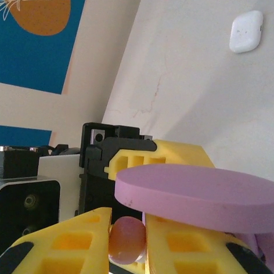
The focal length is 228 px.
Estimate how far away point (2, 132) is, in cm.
65.9
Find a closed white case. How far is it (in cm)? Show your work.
Position in the image: (245, 31)
Opposite edges: (243, 52), (249, 11)
Size in pixels = sqrt((249 - 243)^2 + (52 - 11)^2) = 41 px
Physical size: about 6.0 cm
Depth = focal length * physical size / size in pixels = 228 * 6.0 / 41 = 33.4 cm
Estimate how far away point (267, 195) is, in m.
0.07
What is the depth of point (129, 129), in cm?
17.6
